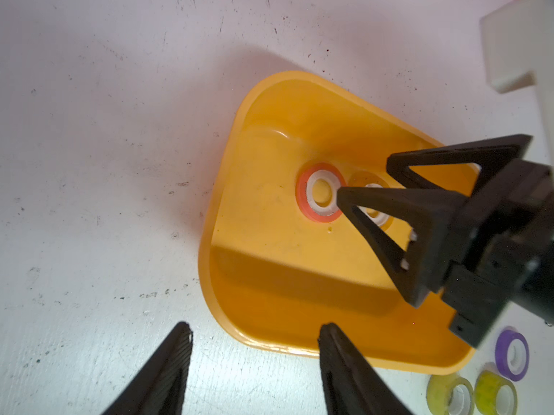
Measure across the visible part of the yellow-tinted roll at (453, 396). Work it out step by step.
Physical size: about 5.0 cm
Edge pixels: (426, 396), (472, 396)
Size in pixels = 472 - 426 = 46 px
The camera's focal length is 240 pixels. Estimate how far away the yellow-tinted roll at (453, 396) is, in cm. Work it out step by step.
Depth = focal length * physical size / size in pixels = 240 * 5.0 / 46 = 26.1 cm
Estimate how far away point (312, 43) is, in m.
0.24
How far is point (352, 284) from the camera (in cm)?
23.8
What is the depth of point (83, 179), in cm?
17.1
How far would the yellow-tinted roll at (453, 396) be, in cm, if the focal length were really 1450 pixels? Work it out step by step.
Depth = focal length * physical size / size in pixels = 1450 * 5.0 / 46 = 157.6 cm
